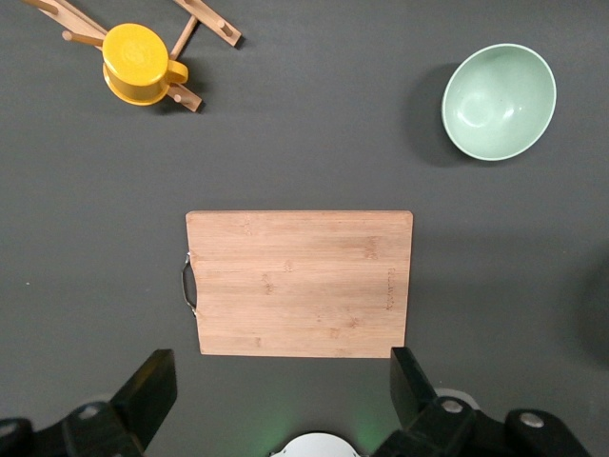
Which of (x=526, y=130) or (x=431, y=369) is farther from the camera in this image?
(x=431, y=369)

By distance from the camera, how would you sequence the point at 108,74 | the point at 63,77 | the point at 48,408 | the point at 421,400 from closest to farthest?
the point at 421,400
the point at 108,74
the point at 63,77
the point at 48,408

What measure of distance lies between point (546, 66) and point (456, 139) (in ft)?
0.418

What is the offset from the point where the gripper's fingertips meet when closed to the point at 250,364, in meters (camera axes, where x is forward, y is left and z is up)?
(0.454, 0.085, -0.159)

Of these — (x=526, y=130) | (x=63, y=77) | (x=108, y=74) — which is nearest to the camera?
(x=108, y=74)

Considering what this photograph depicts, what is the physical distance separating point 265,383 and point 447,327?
0.316 meters

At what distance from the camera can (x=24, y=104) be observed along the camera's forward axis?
52.0 centimetres

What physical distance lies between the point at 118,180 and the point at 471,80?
51.2 cm

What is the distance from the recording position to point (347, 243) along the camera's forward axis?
541 mm

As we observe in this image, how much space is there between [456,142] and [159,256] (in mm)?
458

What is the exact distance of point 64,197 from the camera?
55.5 centimetres

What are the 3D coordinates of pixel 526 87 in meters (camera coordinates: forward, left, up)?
(0.462, -0.277, 0.184)

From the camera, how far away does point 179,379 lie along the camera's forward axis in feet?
2.077

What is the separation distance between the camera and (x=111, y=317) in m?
0.606

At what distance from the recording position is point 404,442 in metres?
0.084

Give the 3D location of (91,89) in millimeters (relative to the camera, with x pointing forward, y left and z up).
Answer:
(511, 301, 199)

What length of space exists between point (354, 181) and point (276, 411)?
16.57 inches

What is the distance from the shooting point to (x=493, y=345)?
0.590 metres

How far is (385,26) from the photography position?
1.558ft

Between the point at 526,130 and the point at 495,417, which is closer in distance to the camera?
the point at 526,130

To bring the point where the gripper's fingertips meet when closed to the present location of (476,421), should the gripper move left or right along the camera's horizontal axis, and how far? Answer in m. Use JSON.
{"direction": "right", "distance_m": 0.057}

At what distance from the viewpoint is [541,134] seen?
17.88 inches

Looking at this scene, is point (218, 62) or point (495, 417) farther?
point (495, 417)

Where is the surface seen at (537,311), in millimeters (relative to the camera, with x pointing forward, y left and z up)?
(571, -359, -124)

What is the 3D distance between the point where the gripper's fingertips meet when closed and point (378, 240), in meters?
0.394

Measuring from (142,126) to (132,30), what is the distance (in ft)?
0.491

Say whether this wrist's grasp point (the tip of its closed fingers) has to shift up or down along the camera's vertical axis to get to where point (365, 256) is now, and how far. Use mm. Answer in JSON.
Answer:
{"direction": "up", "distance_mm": 27}
